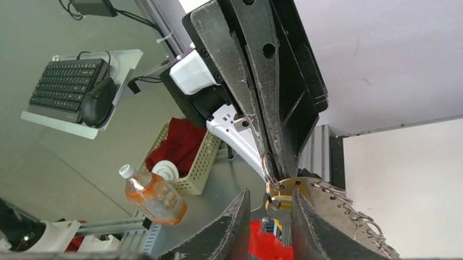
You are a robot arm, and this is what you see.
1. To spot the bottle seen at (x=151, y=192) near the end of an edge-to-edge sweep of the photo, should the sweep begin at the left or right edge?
right
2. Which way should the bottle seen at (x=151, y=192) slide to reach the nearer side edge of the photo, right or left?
left
